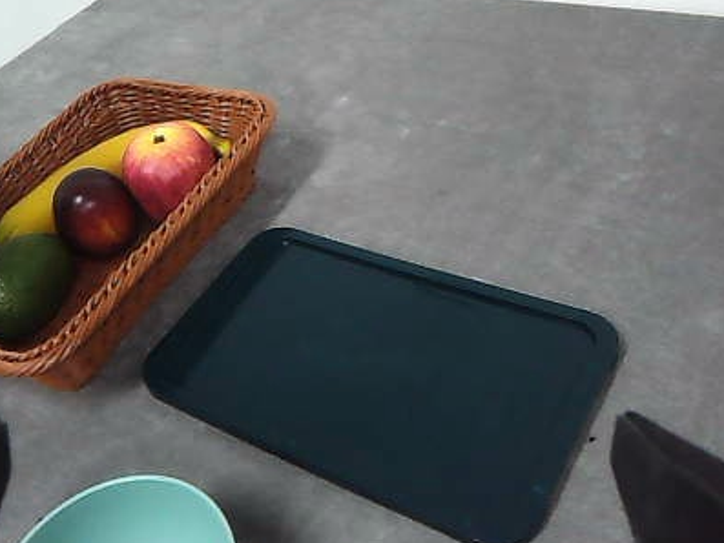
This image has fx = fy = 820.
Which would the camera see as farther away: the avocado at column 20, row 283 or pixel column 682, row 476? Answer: the avocado at column 20, row 283
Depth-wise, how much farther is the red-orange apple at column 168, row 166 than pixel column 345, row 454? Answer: 0.115 metres
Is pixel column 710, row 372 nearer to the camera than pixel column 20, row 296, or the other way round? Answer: pixel column 710, row 372
